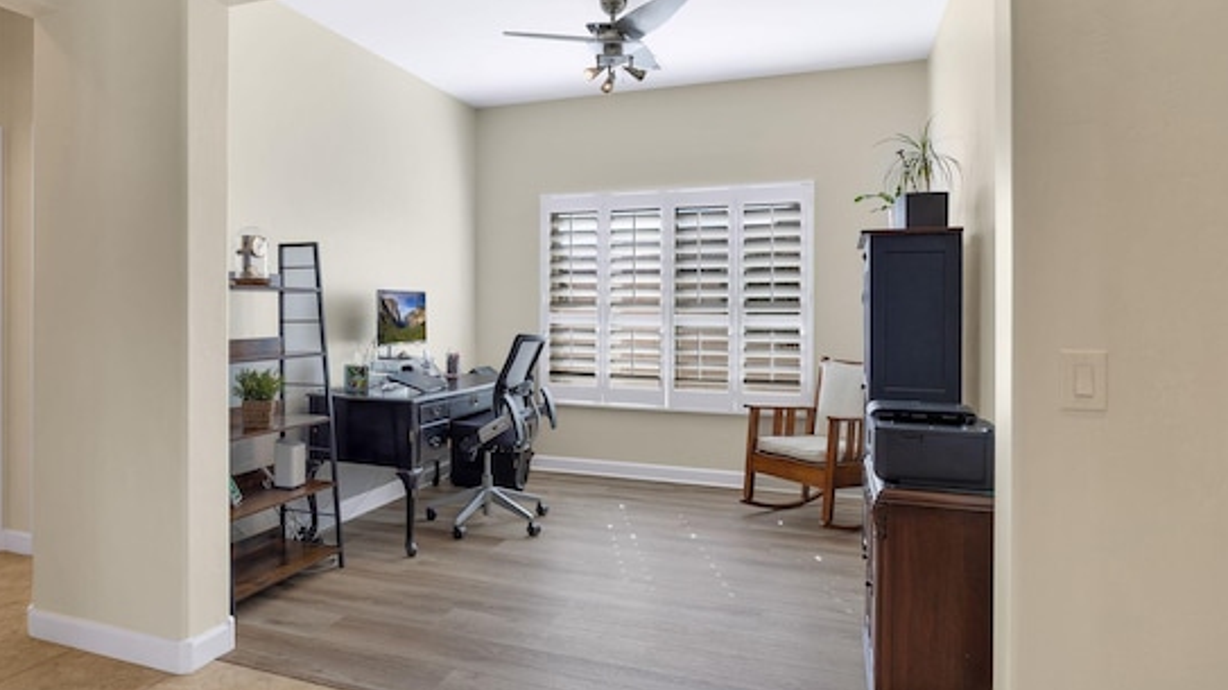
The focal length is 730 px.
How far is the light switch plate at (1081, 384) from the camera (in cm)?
159.7
